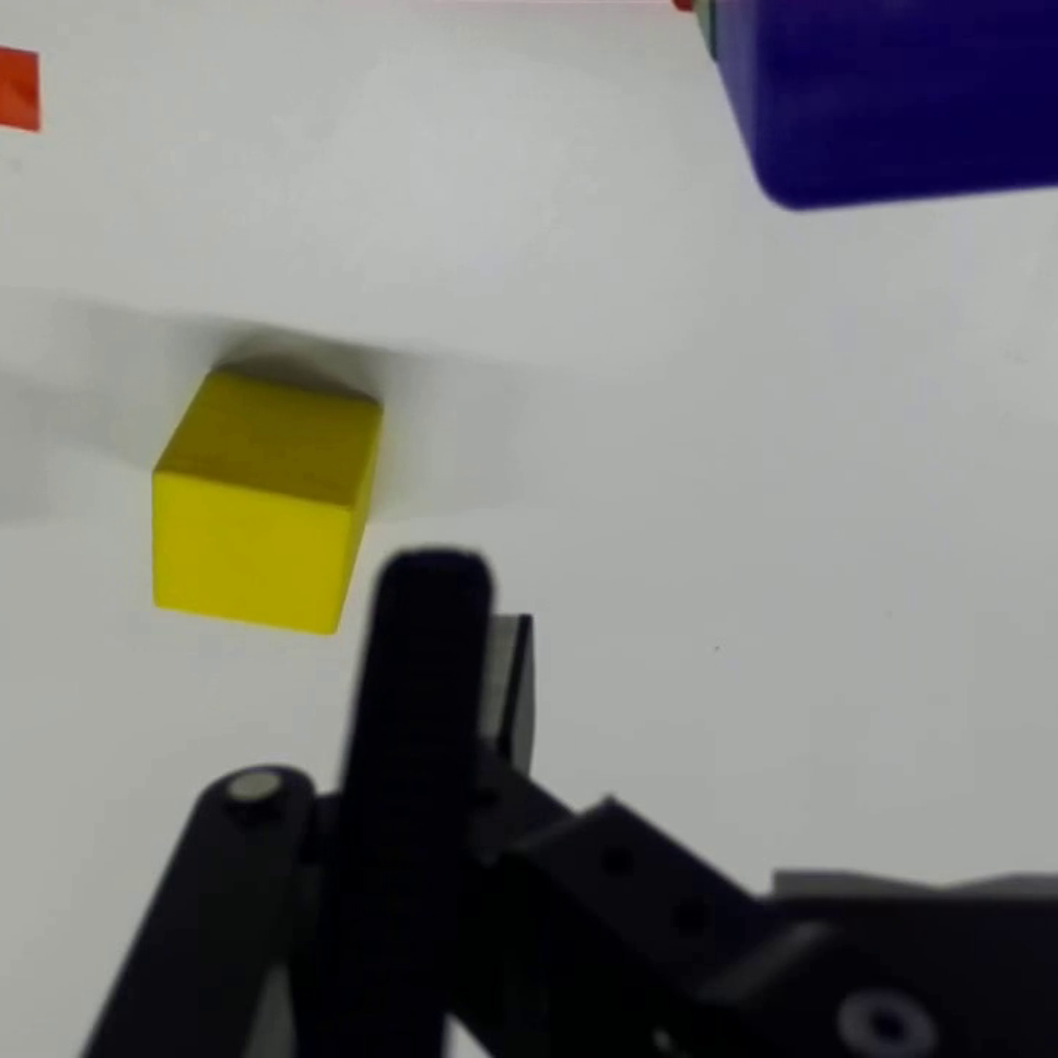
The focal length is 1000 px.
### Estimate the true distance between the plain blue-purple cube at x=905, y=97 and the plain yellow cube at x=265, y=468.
about 20.2 centimeters

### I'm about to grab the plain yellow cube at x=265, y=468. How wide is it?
about 5.2 centimeters

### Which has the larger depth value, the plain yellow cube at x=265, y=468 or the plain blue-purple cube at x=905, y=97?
the plain yellow cube

